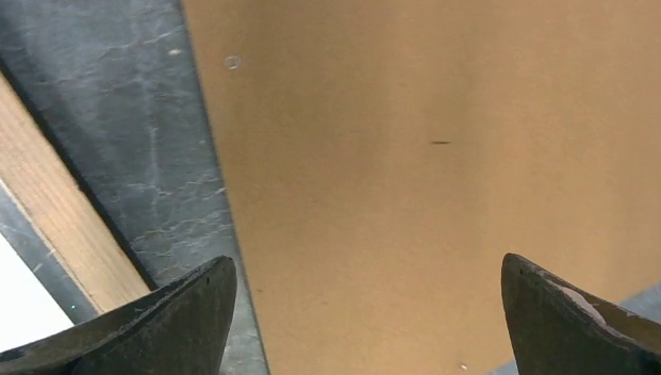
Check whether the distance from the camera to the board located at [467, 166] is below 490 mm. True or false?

True

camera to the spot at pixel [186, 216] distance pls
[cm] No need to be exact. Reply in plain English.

The spot at pixel [186, 216] is at a depth of 18 cm.

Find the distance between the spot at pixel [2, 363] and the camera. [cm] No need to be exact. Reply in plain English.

From where the picture was taken, the spot at pixel [2, 363] is about 7 cm away.

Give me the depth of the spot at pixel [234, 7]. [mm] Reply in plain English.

The distance from the camera to the spot at pixel [234, 7] is 172 mm.

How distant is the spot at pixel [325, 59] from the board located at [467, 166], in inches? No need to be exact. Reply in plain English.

A straight line from the board located at [467, 166] to the spot at pixel [325, 59] would be 4 in long.

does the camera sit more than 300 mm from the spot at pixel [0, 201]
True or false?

False

